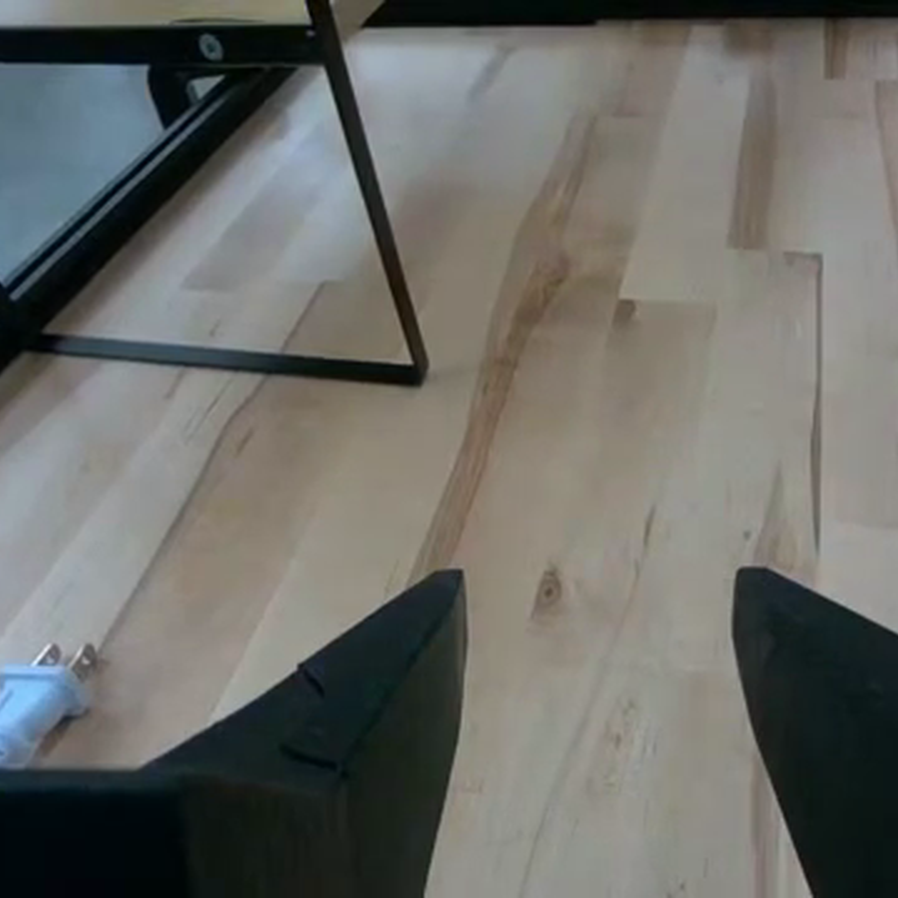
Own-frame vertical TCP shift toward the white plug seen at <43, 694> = down
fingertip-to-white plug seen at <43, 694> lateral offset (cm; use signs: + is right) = -15.3
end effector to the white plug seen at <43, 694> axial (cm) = 10.0
